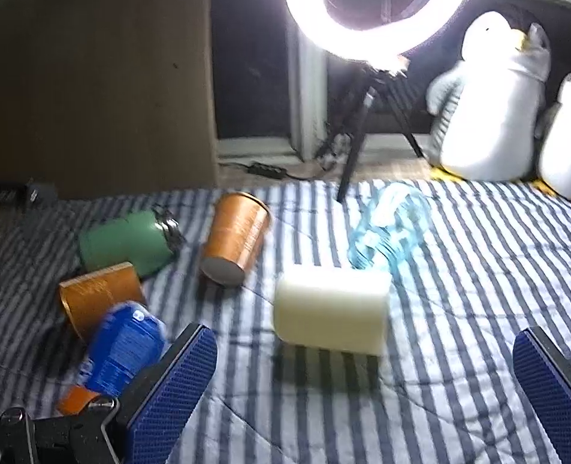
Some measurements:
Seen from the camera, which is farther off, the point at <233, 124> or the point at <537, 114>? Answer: The point at <233, 124>, I'd say.
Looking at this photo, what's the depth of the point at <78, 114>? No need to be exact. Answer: I'd say 20 inches.
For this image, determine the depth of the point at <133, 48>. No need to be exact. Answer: About 18 inches from the camera.
